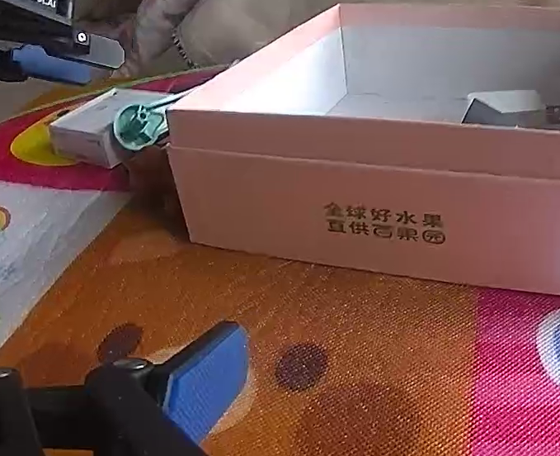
The spot at pixel (98, 422) appears at a camera distance of 8.7cm.
Of the spot at pixel (21, 433) and the spot at pixel (11, 144), the one sitting further away is the spot at pixel (11, 144).
In the comparison between the spot at pixel (463, 193) and the spot at pixel (229, 20), the closer to the camera is the spot at pixel (463, 193).
Looking through the camera, the spot at pixel (196, 173) is about 27.0cm away.
The distance from the camera to the spot at pixel (319, 135) is 23.5cm.
The 3D distance between the spot at pixel (463, 193) and the spot at pixel (11, 144) comes to 36.9cm.
